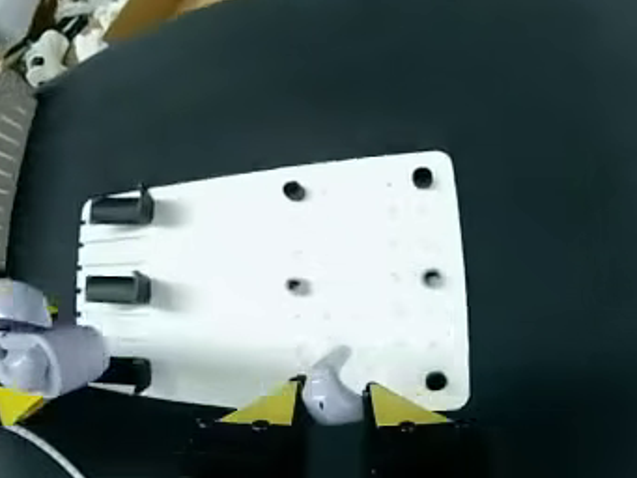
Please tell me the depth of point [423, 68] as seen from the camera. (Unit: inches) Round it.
Approximately 10 in.
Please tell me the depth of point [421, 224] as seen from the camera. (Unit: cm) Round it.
I'd estimate 23 cm.
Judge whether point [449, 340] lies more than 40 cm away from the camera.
no
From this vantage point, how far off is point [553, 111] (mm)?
I'd say 227 mm.
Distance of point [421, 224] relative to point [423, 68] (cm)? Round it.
I'd say 12 cm.
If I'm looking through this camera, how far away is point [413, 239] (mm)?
That's 230 mm.
